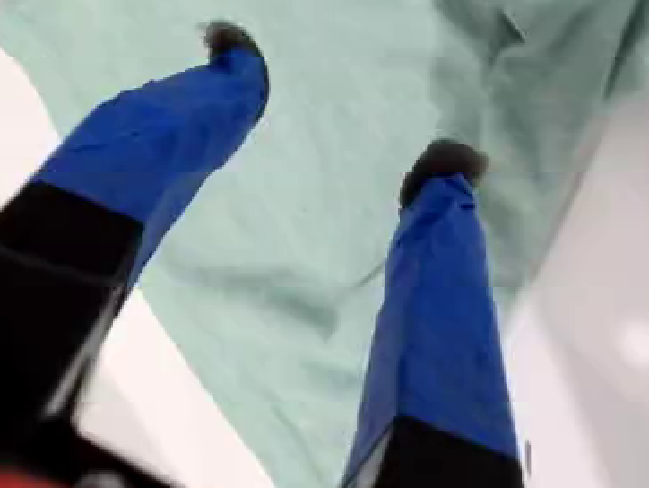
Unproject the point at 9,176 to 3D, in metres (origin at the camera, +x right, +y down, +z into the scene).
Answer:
(-0.139, -0.030, 0.409)

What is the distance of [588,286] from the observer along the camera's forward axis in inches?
10.28

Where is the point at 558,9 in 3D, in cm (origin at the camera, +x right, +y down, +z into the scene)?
(6.1, -6.1, 22.4)

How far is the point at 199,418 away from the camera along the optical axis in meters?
0.373

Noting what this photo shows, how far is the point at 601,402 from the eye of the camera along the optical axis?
270 millimetres

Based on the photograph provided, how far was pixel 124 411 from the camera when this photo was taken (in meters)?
0.400

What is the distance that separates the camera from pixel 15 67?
386mm

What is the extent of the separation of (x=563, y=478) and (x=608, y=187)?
0.100 meters

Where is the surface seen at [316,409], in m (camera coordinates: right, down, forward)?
(-0.003, 0.062, 0.332)

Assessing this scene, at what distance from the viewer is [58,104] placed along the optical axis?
358 millimetres

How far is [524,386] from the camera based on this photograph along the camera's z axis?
0.282 metres

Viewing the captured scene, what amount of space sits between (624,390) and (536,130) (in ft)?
0.288

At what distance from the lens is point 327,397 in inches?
12.85

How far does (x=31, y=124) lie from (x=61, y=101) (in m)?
0.041

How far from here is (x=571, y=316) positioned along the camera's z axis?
0.876 feet
